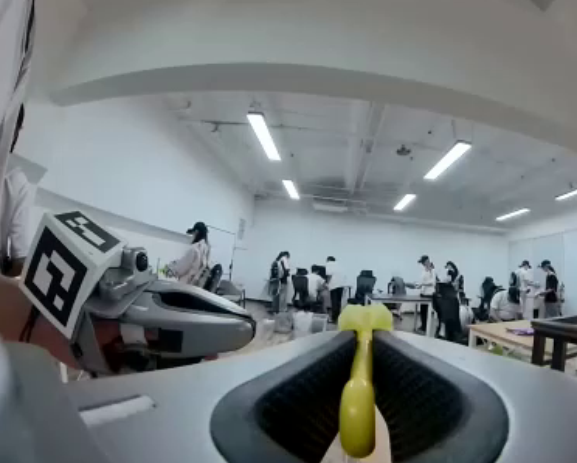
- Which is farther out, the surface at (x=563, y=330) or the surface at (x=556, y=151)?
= surface at (x=556, y=151)
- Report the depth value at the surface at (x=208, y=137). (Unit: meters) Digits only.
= 4.29
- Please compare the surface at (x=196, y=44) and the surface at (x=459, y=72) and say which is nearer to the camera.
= surface at (x=459, y=72)
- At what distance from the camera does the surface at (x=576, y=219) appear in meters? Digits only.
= 2.68
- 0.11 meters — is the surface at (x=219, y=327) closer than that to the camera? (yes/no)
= no
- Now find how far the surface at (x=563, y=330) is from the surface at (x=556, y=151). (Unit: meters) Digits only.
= 4.50
